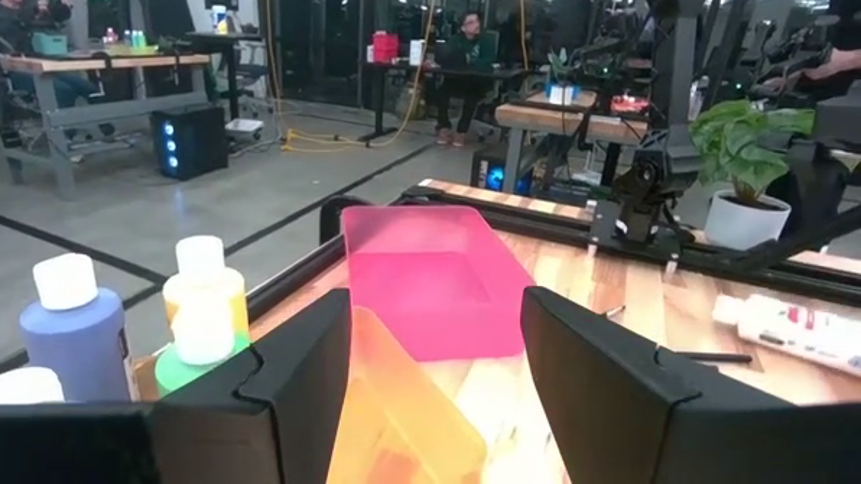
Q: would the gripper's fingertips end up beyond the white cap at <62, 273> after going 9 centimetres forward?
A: no
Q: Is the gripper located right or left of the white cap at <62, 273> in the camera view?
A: right
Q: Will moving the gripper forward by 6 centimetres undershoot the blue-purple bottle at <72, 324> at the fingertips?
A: yes
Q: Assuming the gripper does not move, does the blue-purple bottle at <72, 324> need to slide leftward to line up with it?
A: no
